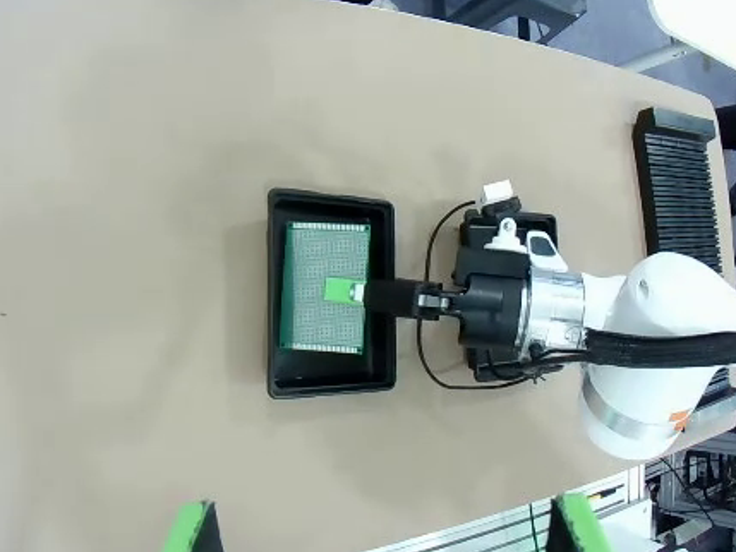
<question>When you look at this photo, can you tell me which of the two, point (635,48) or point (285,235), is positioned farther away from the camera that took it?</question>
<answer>That's point (635,48).</answer>
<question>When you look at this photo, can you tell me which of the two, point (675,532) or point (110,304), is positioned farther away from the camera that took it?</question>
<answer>That's point (675,532).</answer>
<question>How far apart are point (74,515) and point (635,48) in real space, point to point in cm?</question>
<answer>My estimate is 254.4 centimeters.</answer>
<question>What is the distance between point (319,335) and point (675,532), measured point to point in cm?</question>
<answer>About 209.5 centimeters.</answer>
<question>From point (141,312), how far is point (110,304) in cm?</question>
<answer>The distance is about 2.9 centimeters.</answer>
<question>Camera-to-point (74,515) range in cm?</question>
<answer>Point (74,515) sits about 48.1 centimeters away.</answer>
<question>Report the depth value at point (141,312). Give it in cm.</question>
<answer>Roughly 52.8 centimeters from the viewpoint.</answer>
